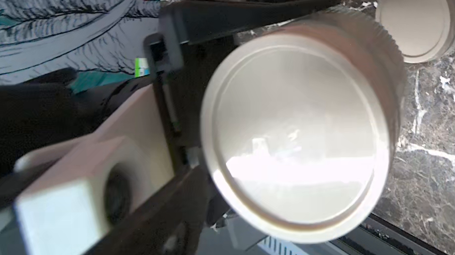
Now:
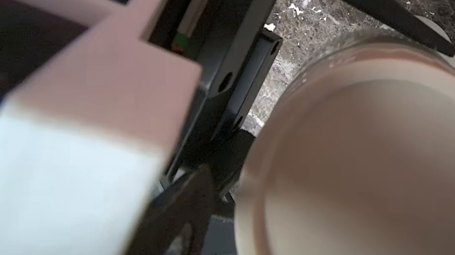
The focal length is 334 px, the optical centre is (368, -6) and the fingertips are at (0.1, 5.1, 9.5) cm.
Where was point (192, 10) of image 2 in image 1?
[169, 104]
